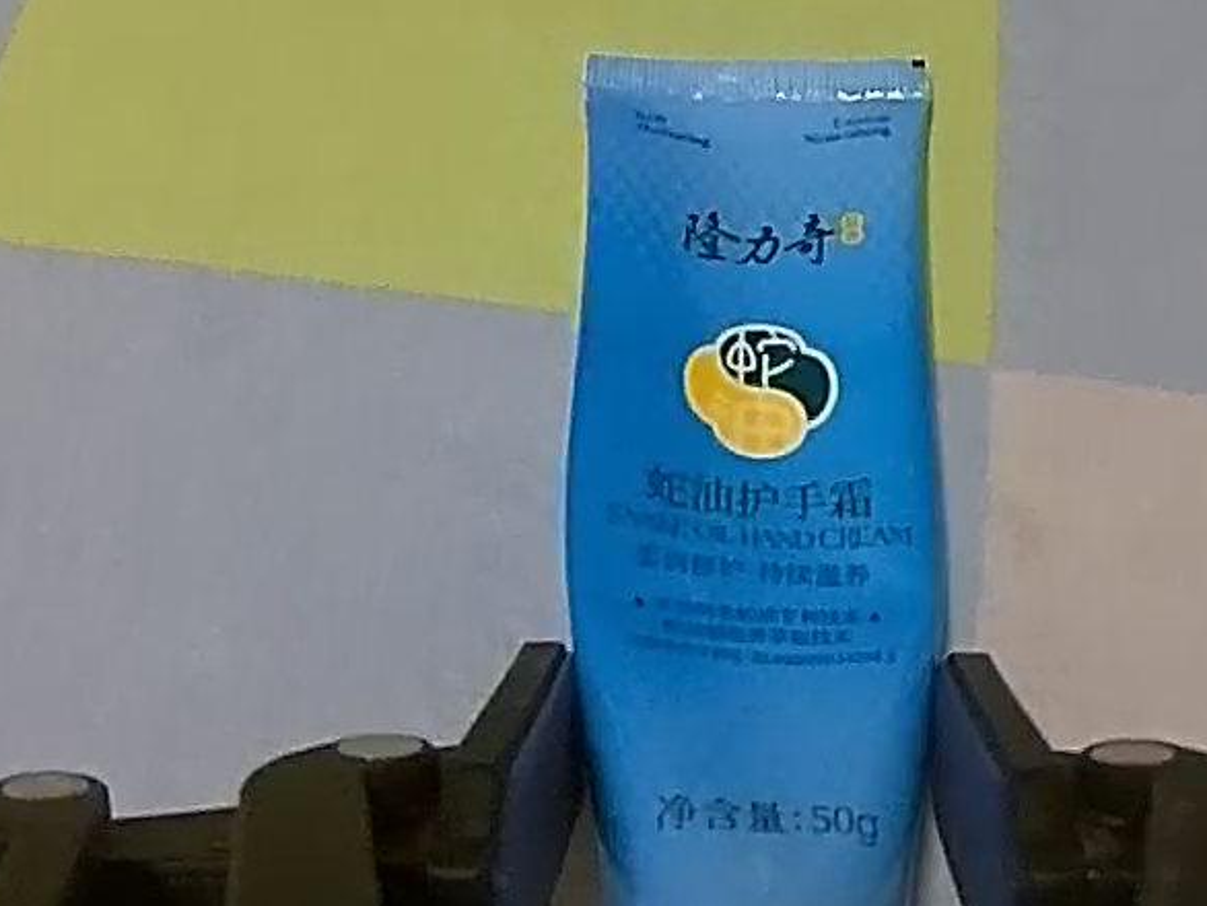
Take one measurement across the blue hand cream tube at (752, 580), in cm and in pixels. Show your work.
Physical span: about 3.9 cm
Opposite edges: (567, 580), (940, 580)
Apparent span = 940 - 567 = 373 px
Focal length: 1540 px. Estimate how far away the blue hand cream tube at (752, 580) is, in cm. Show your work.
Depth = focal length * physical span / apparent span = 1540 * 3.9 / 373 = 16.1 cm
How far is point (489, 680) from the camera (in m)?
0.174
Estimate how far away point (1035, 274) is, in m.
0.199
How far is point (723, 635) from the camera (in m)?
0.154
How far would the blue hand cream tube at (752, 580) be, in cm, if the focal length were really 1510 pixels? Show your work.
Depth = focal length * physical span / apparent span = 1510 * 3.9 / 373 = 15.8 cm
